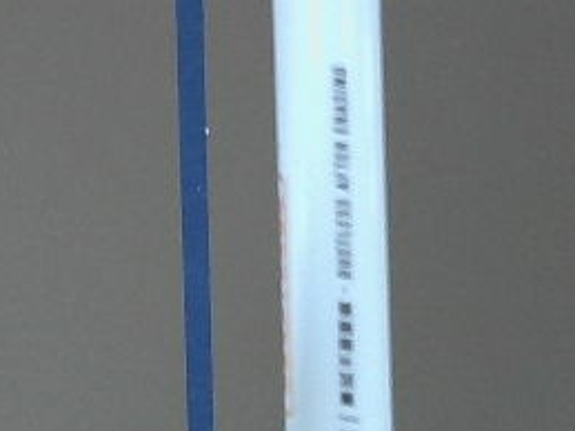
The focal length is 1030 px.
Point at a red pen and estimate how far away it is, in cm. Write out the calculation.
Location: (334, 325)
Edge pixels: (282, 322), (389, 319)
Span in the image = √((389 - 282)² + (322 - 319)²) = 107 px
Real span ≈ 1.3 cm
Distance = focal length · real span / span in the image = 1030 · 1.3 / 107 = 12.5 cm
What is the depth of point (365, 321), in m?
0.13
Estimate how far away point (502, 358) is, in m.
0.40
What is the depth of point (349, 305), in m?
0.13
